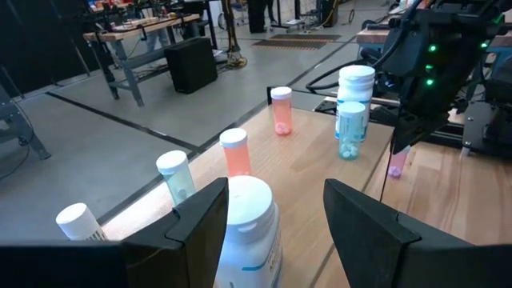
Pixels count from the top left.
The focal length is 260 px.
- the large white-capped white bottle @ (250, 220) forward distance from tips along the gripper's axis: 1.5cm
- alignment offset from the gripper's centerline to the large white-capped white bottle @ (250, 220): Left: 1.4cm; down: 2.6cm
